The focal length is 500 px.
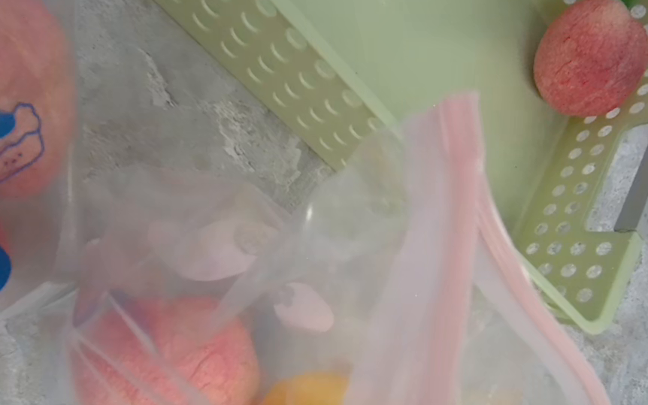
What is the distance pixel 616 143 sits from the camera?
33.0 cm

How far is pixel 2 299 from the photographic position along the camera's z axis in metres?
0.197

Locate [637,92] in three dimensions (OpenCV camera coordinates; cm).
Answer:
(20.4, -6.4, 33.1)

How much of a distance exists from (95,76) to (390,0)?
0.545ft

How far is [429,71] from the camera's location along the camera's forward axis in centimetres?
31.7

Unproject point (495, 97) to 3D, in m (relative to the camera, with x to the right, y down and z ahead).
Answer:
(0.114, -0.062, 0.342)

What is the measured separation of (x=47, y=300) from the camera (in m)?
0.212

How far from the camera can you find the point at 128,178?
23.1 centimetres

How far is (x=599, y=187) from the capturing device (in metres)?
0.323

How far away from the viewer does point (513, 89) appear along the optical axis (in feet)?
1.151

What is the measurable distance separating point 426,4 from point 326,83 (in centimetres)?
14.2

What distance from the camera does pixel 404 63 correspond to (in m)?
0.308

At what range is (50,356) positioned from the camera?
0.209 meters

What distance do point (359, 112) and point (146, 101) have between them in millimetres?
98

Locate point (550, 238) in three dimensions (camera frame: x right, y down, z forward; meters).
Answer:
(0.148, 0.023, 0.323)
